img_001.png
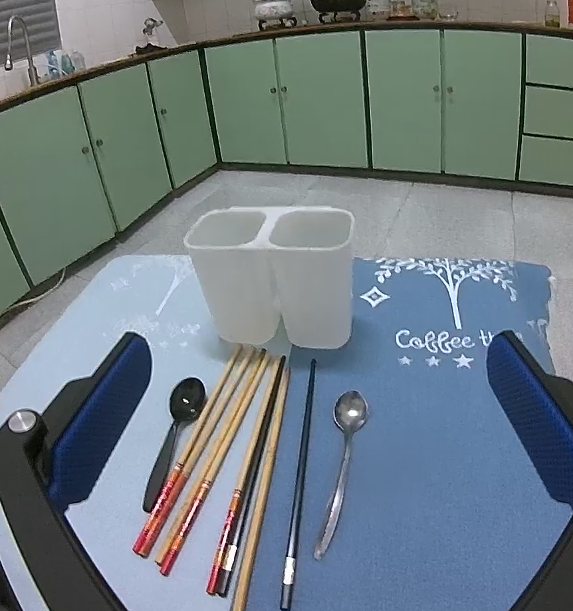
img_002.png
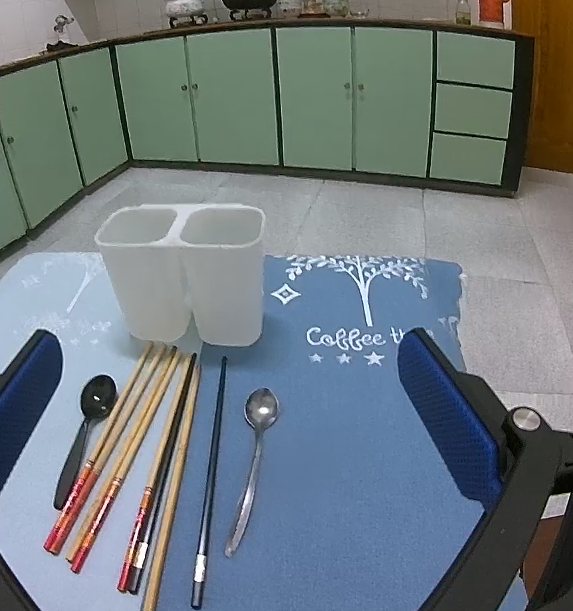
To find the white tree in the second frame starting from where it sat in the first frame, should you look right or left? Left.
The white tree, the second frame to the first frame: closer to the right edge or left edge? Right edge.
